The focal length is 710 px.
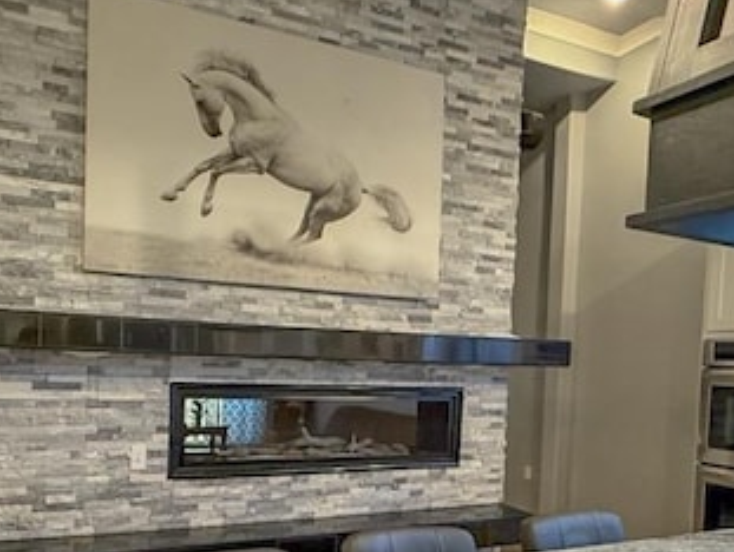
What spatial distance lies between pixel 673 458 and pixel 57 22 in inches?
153

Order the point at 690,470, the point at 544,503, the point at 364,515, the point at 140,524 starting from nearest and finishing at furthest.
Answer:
the point at 140,524, the point at 364,515, the point at 690,470, the point at 544,503

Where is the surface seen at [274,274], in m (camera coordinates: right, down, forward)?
(-0.43, 0.01, 3.26)

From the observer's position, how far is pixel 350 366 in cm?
344

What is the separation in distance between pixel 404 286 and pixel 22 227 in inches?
70.1

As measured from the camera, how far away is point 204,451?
120 inches

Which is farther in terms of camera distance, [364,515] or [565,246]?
[565,246]

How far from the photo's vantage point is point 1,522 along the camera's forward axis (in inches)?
101

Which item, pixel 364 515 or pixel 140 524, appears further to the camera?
pixel 364 515

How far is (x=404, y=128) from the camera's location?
3692mm

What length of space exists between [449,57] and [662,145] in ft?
9.34

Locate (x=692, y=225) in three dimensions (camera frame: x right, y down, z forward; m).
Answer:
(0.52, -0.07, 1.23)

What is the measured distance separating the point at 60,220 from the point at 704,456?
3176 mm

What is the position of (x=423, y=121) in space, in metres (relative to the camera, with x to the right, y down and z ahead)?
(0.27, -0.75, 3.75)

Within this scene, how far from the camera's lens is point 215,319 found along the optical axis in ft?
10.2

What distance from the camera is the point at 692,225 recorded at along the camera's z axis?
123cm

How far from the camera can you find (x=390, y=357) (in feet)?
11.0

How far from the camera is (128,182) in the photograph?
296 cm

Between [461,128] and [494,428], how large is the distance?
5.24 feet

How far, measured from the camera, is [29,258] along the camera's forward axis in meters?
2.75

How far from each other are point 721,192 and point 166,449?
8.03ft

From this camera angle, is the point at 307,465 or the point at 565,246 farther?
the point at 565,246

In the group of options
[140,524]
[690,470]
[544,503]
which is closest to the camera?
[140,524]
